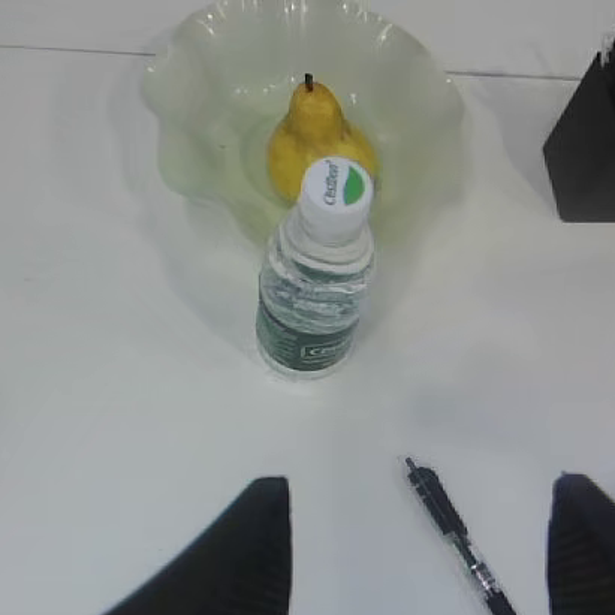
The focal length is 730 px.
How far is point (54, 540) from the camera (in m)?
0.399
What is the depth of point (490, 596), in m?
0.429
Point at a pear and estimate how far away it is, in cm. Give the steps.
Position in the image: (311, 133)
Edge pixels: (267, 146), (350, 123)
Size in pixels = sqrt((350 - 267)^2 + (146 - 123)^2) = 86 px
Real size: about 5.8 cm
Depth = focal length * real size / size in pixels = 730 * 5.8 / 86 = 49.2 cm
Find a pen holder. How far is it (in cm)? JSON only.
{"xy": [611, 172], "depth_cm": 51.7}
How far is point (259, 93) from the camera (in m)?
0.549
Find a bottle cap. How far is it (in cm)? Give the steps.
Position in the image: (338, 187)
Edge pixels: (325, 243), (344, 158)
Size in pixels = sqrt((344 - 325)^2 + (243 - 158)^2) = 87 px
Real size: about 3.9 cm
Depth = focal length * real size / size in pixels = 730 * 3.9 / 87 = 32.7 cm
